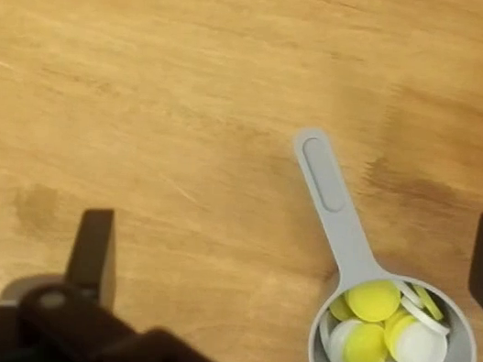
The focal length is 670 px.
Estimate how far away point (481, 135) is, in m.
0.383
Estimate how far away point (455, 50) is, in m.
0.379
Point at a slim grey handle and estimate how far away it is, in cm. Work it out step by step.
Position in the image: (359, 268)
Edges: (312, 128), (365, 281)
Size in pixels = √((365 − 312)² + (281 − 128)²) = 162 px
Real size ≈ 8.3 cm
Distance from the camera = focal length × real size ÷ size in pixels = 670 × 8.3 ÷ 162 = 34.3 cm
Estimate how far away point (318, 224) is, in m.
0.409
